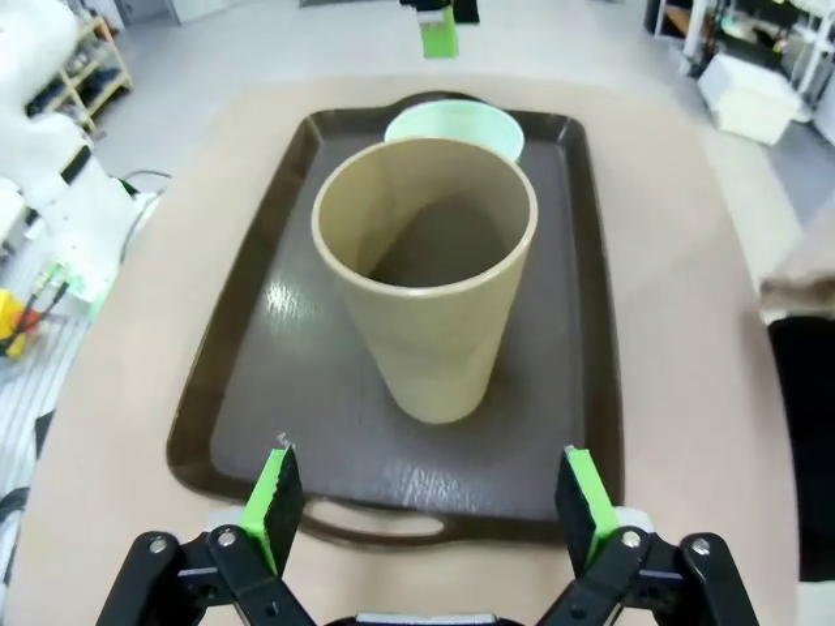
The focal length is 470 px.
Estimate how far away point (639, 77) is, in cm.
203.5
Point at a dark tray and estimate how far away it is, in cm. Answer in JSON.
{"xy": [285, 372], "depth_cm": 32.7}
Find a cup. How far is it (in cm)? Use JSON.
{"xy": [424, 222], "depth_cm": 24.4}
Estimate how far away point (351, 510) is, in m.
0.28
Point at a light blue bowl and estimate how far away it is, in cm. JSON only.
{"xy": [483, 124], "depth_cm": 39.7}
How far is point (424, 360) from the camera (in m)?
0.20
